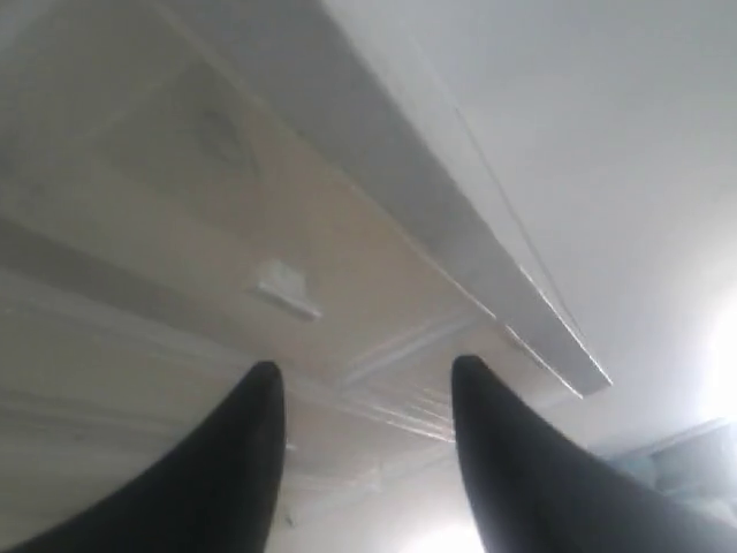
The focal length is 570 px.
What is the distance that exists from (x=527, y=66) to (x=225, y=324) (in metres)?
0.376

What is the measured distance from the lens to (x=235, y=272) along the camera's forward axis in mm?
162

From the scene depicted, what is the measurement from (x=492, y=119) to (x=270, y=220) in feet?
1.276

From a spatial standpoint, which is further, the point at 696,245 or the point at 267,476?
the point at 696,245

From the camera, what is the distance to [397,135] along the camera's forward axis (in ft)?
0.389

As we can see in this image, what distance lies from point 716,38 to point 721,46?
13mm

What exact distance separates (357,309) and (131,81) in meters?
0.115

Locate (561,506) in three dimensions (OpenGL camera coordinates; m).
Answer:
(0.022, -0.029, -0.065)

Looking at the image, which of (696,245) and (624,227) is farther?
(696,245)

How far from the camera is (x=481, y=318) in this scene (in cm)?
22.2

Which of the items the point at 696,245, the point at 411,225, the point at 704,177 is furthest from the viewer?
the point at 696,245

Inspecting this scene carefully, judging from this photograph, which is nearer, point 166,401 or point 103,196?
point 103,196

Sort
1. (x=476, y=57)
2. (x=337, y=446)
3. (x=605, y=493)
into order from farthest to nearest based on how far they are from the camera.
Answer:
(x=476, y=57) → (x=337, y=446) → (x=605, y=493)

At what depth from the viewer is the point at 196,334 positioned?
179 mm

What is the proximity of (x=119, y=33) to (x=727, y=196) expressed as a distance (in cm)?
75.5

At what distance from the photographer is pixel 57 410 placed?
7.76 inches

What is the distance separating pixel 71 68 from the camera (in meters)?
0.101

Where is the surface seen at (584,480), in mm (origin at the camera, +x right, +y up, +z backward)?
(27, -29, -71)

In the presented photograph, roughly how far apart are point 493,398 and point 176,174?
0.273 ft

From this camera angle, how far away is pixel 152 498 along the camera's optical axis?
70 millimetres

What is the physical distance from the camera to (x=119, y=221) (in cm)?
13.5

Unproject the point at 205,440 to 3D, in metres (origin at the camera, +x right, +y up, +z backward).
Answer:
(-0.024, -0.028, -0.085)

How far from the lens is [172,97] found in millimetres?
111
